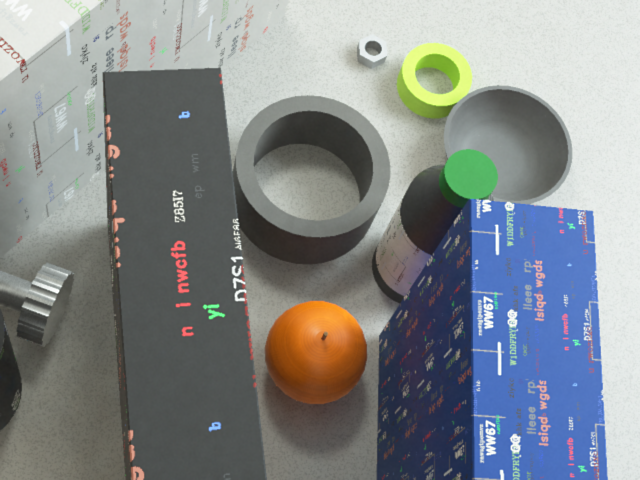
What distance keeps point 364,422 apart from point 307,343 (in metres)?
0.078

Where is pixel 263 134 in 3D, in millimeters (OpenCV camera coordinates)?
(-36, -67, 760)

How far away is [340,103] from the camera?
772 mm

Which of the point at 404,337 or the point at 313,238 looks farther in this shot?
the point at 313,238

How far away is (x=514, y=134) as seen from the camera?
32.84 inches

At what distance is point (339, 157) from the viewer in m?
0.810

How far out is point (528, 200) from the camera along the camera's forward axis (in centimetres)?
79.1

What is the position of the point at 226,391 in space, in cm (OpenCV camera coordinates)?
(-4.2, 6.8, 54.0)

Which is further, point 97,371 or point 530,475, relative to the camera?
point 97,371

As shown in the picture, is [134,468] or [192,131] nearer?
[134,468]

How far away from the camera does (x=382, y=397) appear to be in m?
0.738

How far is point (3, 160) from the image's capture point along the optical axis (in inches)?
25.48

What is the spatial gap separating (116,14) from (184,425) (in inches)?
8.91

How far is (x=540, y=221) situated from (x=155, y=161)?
18.6 cm

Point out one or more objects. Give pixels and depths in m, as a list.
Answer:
- nut (375, 45): 0.843 m

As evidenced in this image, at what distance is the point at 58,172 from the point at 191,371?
0.230 meters

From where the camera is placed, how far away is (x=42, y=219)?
29.87 inches

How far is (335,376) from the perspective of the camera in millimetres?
702
